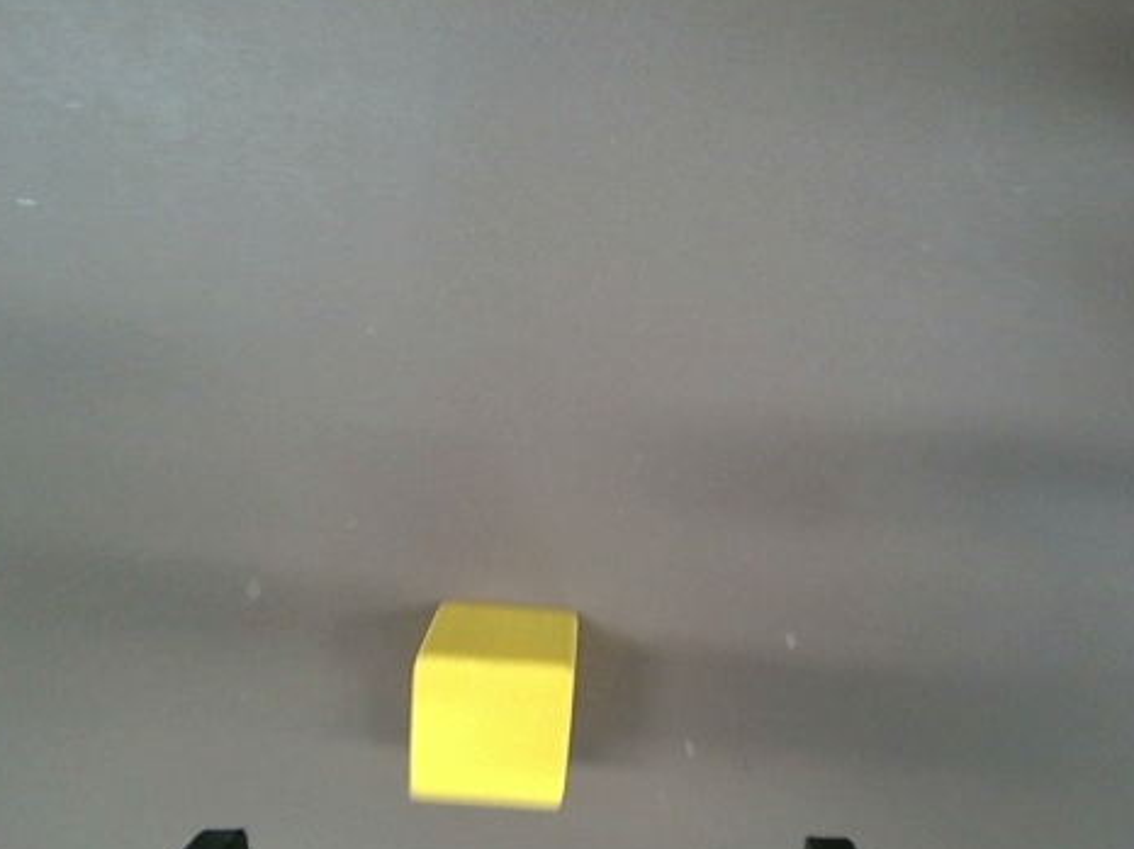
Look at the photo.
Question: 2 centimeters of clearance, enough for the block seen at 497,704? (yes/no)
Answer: no

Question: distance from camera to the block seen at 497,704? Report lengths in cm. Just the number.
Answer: 29.3

